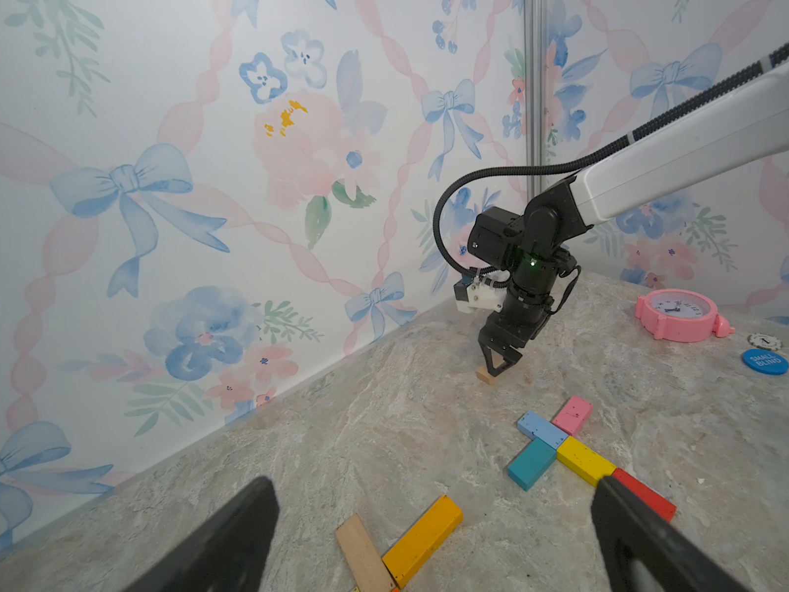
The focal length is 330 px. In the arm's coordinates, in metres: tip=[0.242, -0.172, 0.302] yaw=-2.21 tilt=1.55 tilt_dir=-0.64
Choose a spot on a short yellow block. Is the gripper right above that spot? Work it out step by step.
Short yellow block: pixel (592, 467)
Going straight down, the gripper lands: below the image
Gap right in the image ~ 0.140 m
Gap up in the image ~ 0.196 m
Image right, in the arm's axes = (cos(yaw), sin(yaw)) = (cos(-2.21), sin(-2.21)) = (-0.597, -0.803)
Image up, in the arm's axes = (-sin(yaw), cos(yaw)) = (0.803, -0.597)
Move = gap right * image right + gap up * image up = 0.140 * (-0.597, -0.803) + 0.196 * (0.803, -0.597) = (0.074, -0.229) m
Target = tip + move = (0.242, -0.172) + (0.074, -0.229) = (0.316, -0.401) m
Length of the move = sqrt(0.074**2 + (-0.229)**2) = 0.241 m
Lined up (within 0.02 m)? 0.241 >= 0.02, so no
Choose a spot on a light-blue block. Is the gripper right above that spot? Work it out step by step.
Light-blue block: pixel (540, 428)
Going straight down, the gripper lands: below the image
Gap right in the image ~ 0.095 m
Gap up in the image ~ 0.255 m
Image right, in the arm's axes = (cos(yaw), sin(yaw)) = (cos(-2.21), sin(-2.21)) = (-0.597, -0.803)
Image up, in the arm's axes = (-sin(yaw), cos(yaw)) = (0.803, -0.597)
Move = gap right * image right + gap up * image up = 0.095 * (-0.597, -0.803) + 0.255 * (0.803, -0.597) = (0.148, -0.229) m
Target = tip + move = (0.242, -0.172) + (0.148, -0.229) = (0.390, -0.401) m
Length of the move = sqrt(0.148**2 + (-0.229)**2) = 0.273 m
Lined up (within 0.02 m)? 0.273 >= 0.02, so no
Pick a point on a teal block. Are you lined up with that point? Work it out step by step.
Teal block: pixel (533, 461)
Going straight down, the gripper lands: below the image
Gap right in the image ~ 0.075 m
Gap up in the image ~ 0.210 m
Image right, in the arm's axes = (cos(yaw), sin(yaw)) = (cos(-2.21), sin(-2.21)) = (-0.597, -0.803)
Image up, in the arm's axes = (-sin(yaw), cos(yaw)) = (0.803, -0.597)
Move = gap right * image right + gap up * image up = 0.075 * (-0.597, -0.803) + 0.210 * (0.803, -0.597) = (0.124, -0.186) m
Target = tip + move = (0.242, -0.172) + (0.124, -0.186) = (0.366, -0.358) m
Length of the move = sqrt(0.124**2 + (-0.186)**2) = 0.224 m
Lined up (within 0.02 m)? 0.224 >= 0.02, so no
